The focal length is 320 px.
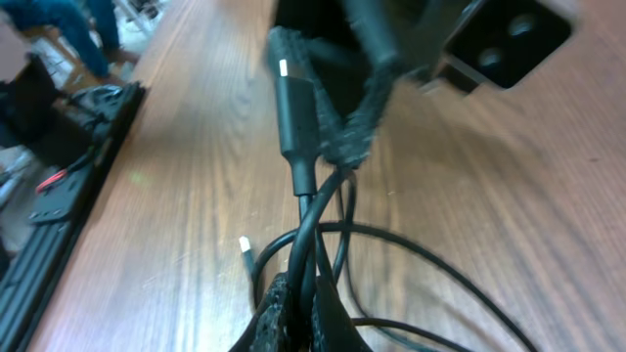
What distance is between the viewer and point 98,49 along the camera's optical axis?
171.2cm

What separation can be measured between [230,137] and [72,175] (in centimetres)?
20.8

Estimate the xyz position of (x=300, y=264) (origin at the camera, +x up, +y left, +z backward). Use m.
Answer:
(-0.024, 0.002, -0.087)

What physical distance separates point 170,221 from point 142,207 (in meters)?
0.053

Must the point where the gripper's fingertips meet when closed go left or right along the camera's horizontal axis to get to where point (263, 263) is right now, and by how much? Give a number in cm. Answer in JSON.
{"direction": "left", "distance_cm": 3.9}

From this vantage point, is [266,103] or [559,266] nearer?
[559,266]

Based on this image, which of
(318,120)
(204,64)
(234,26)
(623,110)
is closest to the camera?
(318,120)

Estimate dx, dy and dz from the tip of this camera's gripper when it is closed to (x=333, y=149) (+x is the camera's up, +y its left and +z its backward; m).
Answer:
(0.044, -0.009, -0.021)

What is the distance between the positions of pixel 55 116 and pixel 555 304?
508mm

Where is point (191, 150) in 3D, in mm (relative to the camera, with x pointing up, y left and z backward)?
(31, 149, -397)

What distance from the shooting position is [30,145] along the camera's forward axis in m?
0.361

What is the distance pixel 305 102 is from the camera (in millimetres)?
117

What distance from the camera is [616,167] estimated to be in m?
0.231

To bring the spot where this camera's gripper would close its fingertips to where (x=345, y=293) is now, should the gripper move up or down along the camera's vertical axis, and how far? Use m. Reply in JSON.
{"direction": "down", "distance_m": 0.056}

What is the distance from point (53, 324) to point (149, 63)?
0.445 meters

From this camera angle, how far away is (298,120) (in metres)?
0.111

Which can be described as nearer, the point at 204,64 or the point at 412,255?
the point at 412,255

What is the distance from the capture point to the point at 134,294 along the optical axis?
30.0cm

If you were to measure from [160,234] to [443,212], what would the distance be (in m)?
0.278

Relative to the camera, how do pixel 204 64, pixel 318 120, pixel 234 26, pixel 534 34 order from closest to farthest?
1. pixel 318 120
2. pixel 534 34
3. pixel 204 64
4. pixel 234 26

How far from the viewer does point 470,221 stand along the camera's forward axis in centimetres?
24.2

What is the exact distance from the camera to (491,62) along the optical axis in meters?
0.159

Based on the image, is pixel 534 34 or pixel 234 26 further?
pixel 234 26

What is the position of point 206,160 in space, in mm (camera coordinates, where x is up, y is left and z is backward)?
(16, 122, -377)

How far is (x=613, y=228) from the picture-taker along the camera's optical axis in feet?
0.692

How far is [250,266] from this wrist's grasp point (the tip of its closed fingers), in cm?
19.7

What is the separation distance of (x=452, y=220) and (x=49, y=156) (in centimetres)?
45.2
